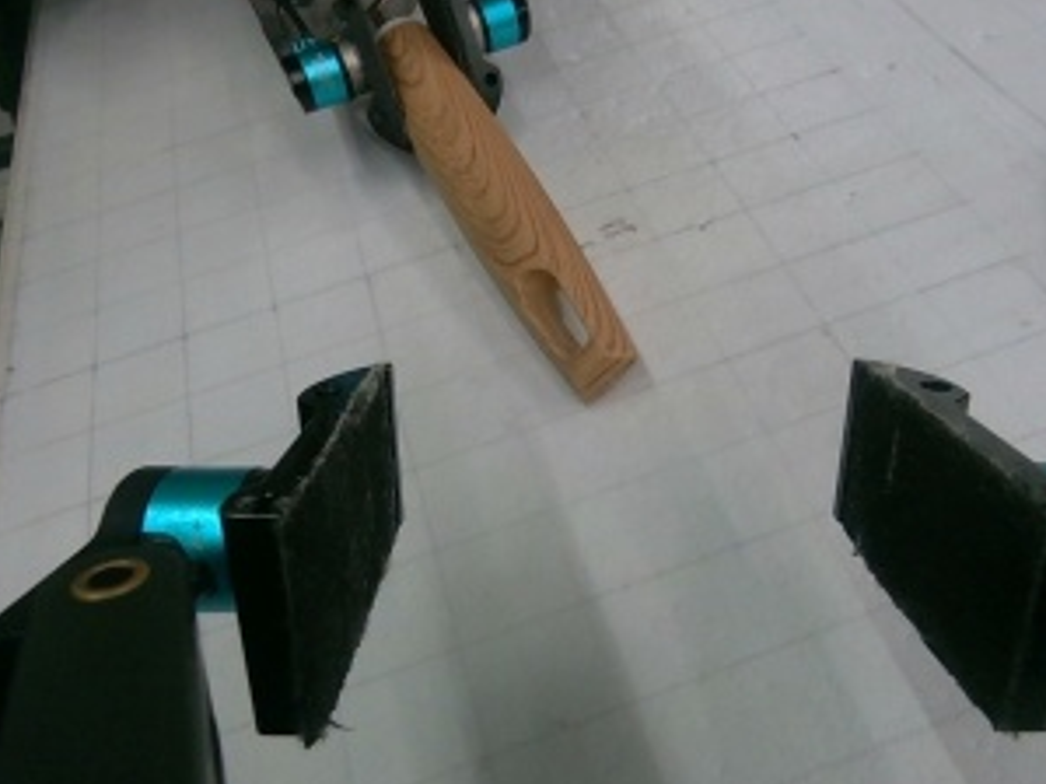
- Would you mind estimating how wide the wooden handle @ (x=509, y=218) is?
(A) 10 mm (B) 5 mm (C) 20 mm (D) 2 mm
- (C)
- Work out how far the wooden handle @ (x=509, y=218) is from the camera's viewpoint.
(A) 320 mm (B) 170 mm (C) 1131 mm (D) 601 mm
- (B)
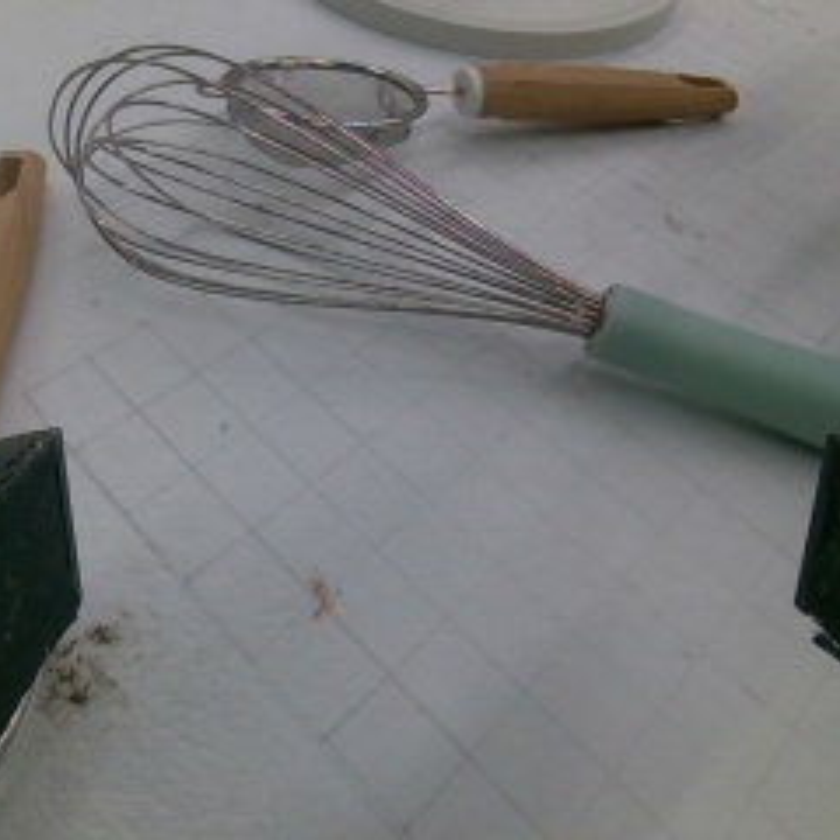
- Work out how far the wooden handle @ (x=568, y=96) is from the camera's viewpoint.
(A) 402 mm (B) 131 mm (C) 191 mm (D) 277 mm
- (D)
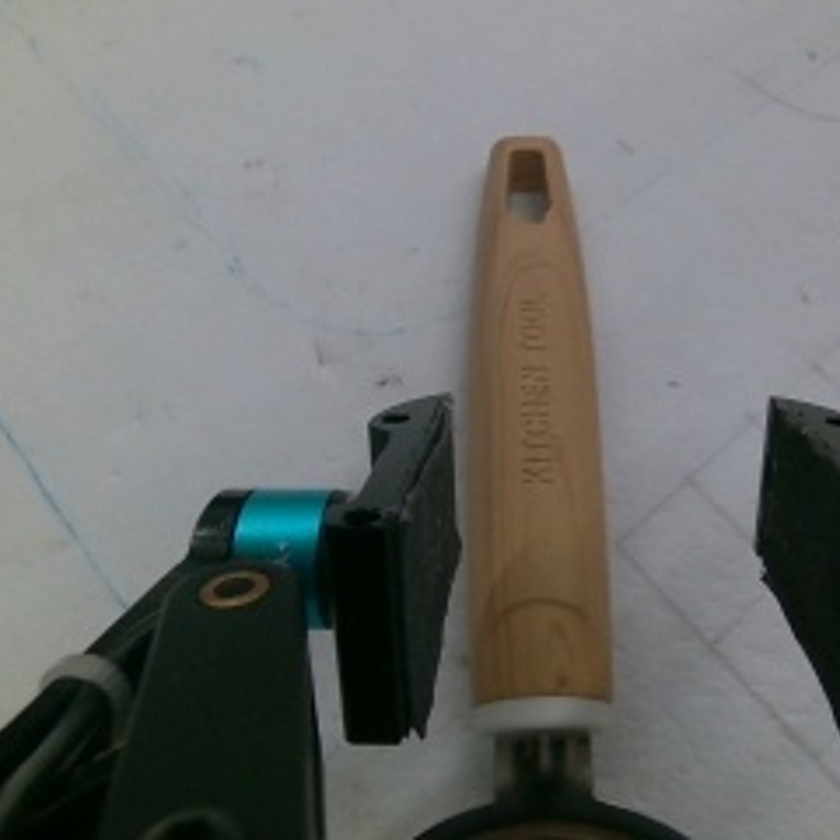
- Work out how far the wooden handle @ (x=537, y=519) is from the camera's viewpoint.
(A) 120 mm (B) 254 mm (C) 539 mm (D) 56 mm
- (A)
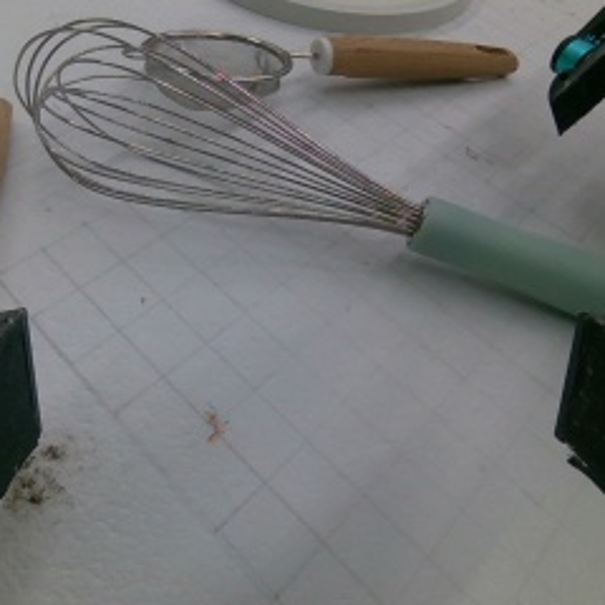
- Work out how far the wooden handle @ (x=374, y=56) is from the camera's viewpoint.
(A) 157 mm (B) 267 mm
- (B)
